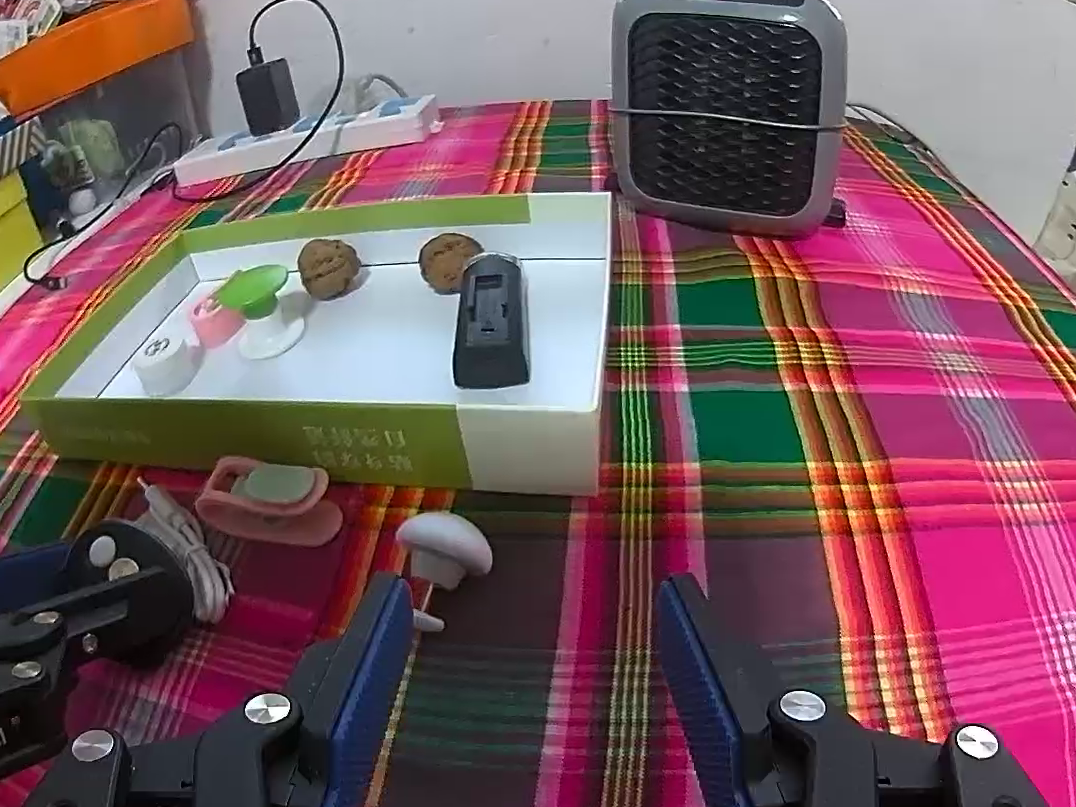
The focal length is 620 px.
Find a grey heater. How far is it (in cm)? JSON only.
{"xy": [729, 90], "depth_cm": 24.1}
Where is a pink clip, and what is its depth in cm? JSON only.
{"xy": [212, 320], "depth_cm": 25.5}
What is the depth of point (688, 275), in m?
0.271
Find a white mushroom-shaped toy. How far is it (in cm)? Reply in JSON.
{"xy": [445, 546], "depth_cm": 15.1}
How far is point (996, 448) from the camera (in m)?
0.178
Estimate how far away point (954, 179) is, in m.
0.372
